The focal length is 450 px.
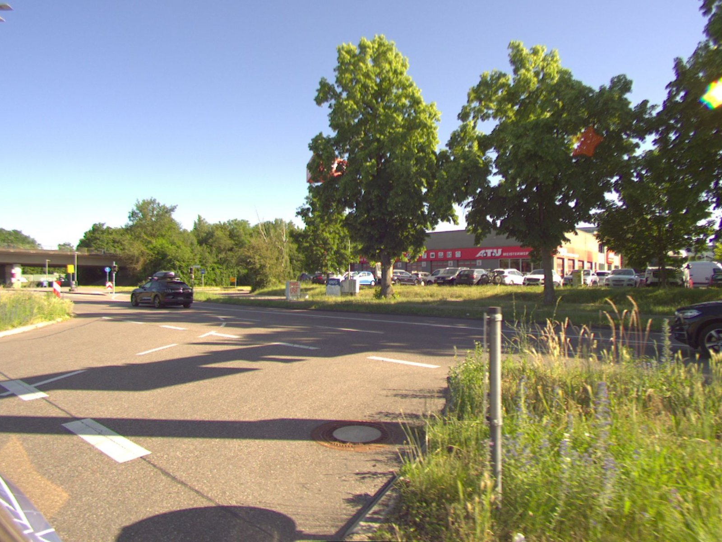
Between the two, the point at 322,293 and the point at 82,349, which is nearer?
the point at 82,349

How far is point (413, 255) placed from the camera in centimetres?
2775

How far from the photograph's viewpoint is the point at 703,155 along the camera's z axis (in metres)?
16.7

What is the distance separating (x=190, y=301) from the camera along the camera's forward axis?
949 inches

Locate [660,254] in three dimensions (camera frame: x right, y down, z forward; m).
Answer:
(16.62, -0.90, 24.83)

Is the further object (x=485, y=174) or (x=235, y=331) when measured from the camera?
(x=485, y=174)

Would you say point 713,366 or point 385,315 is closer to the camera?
point 713,366

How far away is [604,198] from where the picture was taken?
22.1 m

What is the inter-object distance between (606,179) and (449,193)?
28.0ft

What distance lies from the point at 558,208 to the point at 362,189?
12.3 meters

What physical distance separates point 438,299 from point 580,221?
1161 centimetres

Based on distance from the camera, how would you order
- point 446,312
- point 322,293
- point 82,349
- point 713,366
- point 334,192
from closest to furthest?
1. point 713,366
2. point 82,349
3. point 446,312
4. point 334,192
5. point 322,293

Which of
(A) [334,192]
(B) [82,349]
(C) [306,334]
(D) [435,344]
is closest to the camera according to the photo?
(B) [82,349]

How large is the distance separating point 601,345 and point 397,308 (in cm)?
1258

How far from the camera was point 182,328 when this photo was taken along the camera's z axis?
14.2m

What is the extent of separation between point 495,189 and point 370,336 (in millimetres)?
12355

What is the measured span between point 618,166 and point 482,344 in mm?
15750

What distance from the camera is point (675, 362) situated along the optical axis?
853 centimetres

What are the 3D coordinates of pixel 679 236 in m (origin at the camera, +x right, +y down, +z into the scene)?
(16.57, -1.75, 23.26)

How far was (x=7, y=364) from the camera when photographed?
772 centimetres

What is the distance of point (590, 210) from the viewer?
71.8 feet

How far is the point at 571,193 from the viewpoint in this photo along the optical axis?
69.0ft

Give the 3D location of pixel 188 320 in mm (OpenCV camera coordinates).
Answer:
(-6654, 1866, 17423)
